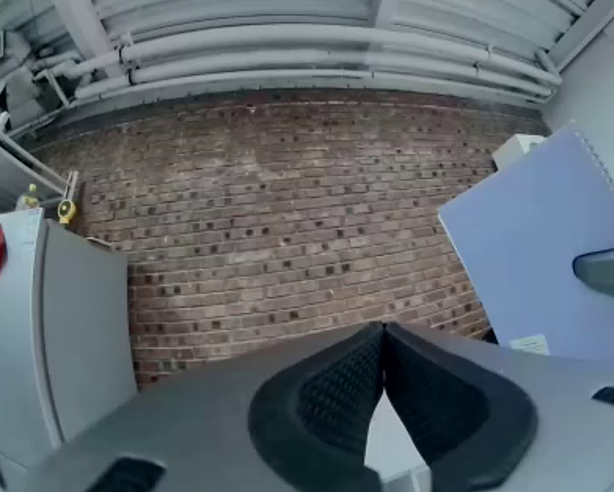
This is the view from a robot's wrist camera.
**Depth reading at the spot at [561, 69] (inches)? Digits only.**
38.2

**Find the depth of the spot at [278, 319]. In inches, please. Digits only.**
44.8

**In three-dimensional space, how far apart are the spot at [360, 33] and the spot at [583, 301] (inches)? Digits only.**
60.3

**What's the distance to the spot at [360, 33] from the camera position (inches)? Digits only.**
39.3

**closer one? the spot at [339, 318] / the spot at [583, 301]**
spot at [583, 301]

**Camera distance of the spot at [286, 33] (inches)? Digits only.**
39.7

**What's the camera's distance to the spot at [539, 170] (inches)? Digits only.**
5.5

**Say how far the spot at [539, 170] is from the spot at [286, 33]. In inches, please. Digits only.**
55.8

